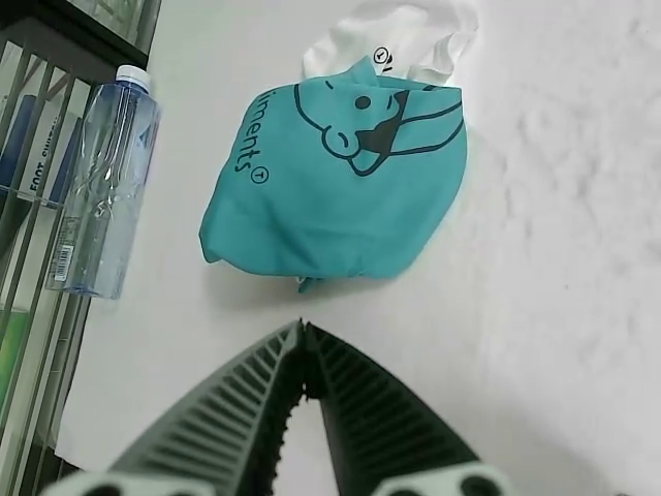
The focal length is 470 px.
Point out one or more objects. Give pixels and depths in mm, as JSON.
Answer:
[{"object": "teal shirt", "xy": [341, 195], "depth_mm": 294}]

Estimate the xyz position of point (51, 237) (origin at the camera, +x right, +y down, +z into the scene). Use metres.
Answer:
(-0.302, -0.012, 0.505)

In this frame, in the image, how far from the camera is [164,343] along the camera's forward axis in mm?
409

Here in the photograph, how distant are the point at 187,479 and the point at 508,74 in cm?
29.8

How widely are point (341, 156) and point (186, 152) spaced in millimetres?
223

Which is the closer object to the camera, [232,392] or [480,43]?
[232,392]

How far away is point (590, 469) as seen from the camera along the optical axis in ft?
0.740

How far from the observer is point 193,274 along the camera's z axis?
0.411 meters

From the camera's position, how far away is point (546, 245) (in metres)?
0.260

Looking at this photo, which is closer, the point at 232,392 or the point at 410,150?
the point at 232,392

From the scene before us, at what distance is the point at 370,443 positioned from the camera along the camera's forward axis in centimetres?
8.9

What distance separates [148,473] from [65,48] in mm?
536

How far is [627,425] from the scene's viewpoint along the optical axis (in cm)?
22.2

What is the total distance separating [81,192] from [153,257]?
0.094 metres

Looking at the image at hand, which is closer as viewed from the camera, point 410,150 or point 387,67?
point 410,150

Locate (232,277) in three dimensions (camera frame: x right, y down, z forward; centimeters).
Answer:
(-8.1, 2.4, 38.4)

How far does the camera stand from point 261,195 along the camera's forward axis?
11.72 inches

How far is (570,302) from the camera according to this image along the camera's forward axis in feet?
0.812
